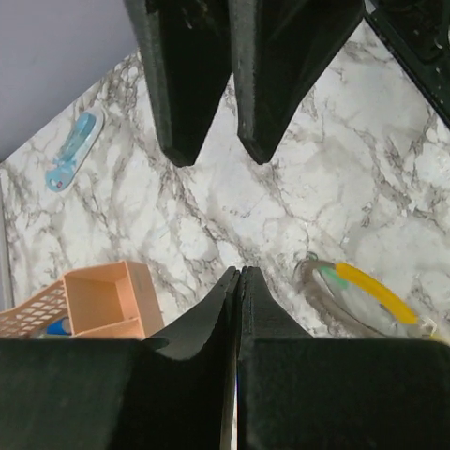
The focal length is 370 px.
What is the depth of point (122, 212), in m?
0.57
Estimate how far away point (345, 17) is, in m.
0.14
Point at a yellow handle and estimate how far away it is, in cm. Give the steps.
Location: (347, 272)
Edge pixels: (337, 262), (416, 322)
Span in the image = sqrt((416 - 337)**2 + (322 - 262)**2) = 99 px
Actual span ~ 10.0 cm
Depth = focal length * actual span / span in the image = 370 * 10.0 / 99 = 37.4 cm
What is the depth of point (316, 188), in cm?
43.9
